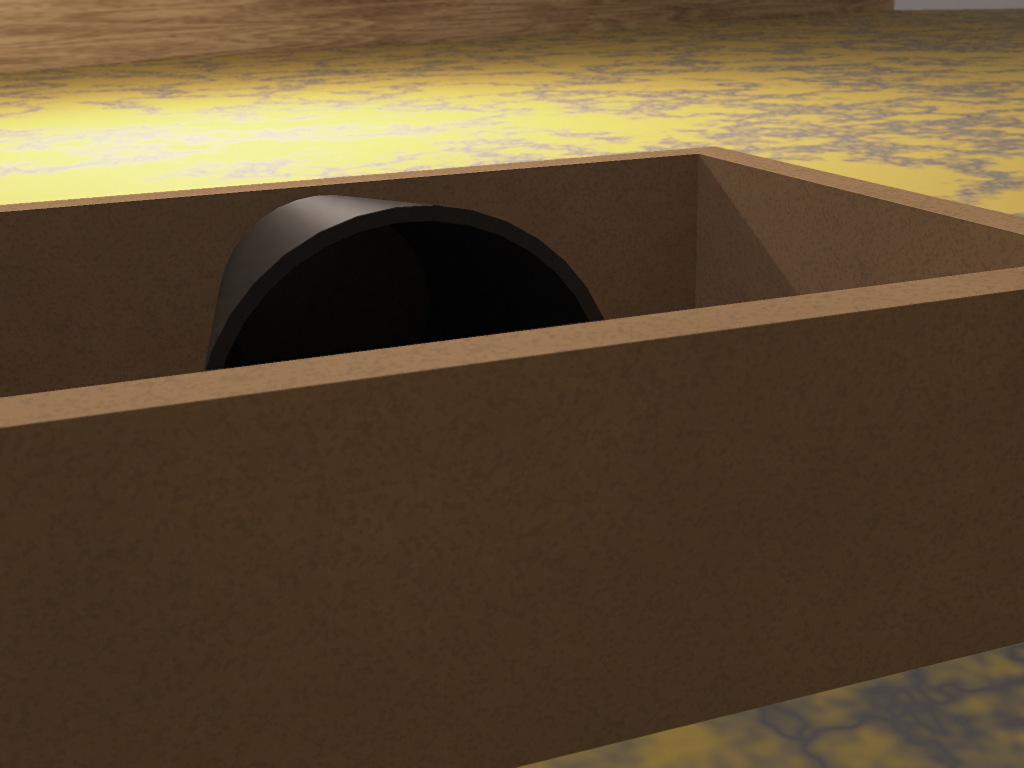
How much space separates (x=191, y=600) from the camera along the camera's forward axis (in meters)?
0.171

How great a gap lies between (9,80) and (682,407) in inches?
88.66

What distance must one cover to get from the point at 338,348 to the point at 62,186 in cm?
62.7

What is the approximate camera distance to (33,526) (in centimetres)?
16.0

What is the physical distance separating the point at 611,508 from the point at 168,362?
7.81 inches

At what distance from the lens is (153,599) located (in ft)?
0.555

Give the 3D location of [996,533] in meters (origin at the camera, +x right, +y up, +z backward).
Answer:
(0.094, -0.029, -0.221)

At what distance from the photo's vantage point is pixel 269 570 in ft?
0.570

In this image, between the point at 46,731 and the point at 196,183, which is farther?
the point at 196,183

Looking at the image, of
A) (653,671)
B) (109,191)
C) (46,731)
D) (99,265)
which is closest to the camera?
(46,731)

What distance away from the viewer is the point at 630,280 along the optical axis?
388 mm

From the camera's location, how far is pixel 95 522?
0.163 meters

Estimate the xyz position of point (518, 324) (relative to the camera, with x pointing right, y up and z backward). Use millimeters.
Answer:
(2, 14, -275)

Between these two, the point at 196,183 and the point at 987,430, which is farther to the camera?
the point at 196,183

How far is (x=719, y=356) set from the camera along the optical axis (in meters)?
0.188

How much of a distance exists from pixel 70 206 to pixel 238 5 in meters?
2.643

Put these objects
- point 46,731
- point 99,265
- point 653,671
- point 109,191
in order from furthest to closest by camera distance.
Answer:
point 109,191 > point 99,265 > point 653,671 > point 46,731

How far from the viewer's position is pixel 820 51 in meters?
2.164

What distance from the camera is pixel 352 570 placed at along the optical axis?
0.585 ft

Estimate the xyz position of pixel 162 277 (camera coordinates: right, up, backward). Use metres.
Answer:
(-0.103, 0.031, -0.338)

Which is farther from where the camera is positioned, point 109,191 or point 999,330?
point 109,191

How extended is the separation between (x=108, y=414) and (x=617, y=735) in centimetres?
10.6

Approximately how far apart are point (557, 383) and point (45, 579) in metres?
0.081
